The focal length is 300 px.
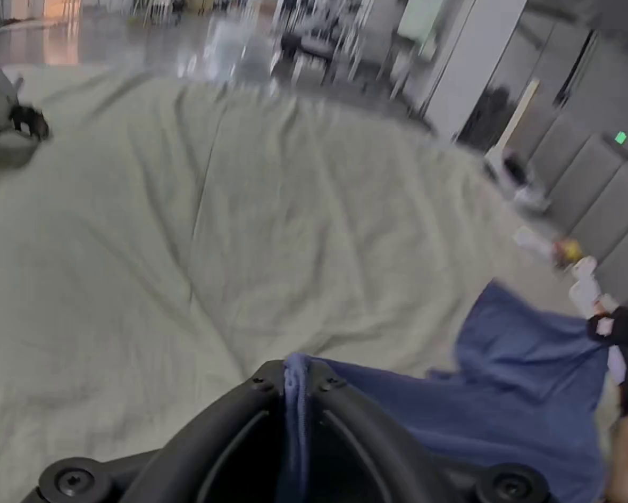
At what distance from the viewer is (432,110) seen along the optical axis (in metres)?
3.029

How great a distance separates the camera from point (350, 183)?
53.2 cm

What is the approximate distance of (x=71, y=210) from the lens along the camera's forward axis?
0.281 m

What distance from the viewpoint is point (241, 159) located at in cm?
46.6

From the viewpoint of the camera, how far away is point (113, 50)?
227.3cm

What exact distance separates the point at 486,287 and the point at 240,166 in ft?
1.469

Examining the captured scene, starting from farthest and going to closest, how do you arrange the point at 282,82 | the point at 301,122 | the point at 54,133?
the point at 282,82
the point at 301,122
the point at 54,133

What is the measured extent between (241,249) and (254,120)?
0.377m

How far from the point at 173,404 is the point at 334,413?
0.186 meters

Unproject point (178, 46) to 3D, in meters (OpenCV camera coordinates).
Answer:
(-1.603, -2.463, 2.831)

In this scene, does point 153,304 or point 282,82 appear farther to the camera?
point 282,82

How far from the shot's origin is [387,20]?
4.241 metres

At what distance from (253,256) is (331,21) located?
13.143ft

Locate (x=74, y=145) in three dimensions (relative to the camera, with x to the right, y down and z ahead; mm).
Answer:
(-376, -163, 356)

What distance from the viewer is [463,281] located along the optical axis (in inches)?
17.79

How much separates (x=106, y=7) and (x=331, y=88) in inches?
202.05

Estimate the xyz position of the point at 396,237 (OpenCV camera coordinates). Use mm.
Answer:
(130, -21, 464)

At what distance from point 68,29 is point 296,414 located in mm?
5666

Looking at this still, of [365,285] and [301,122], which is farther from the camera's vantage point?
[301,122]

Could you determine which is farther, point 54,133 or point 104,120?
point 104,120

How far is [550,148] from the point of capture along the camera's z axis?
0.827 meters

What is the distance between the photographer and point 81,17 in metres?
3.211

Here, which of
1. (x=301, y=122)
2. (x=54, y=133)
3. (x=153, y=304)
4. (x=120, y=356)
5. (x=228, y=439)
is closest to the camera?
(x=228, y=439)
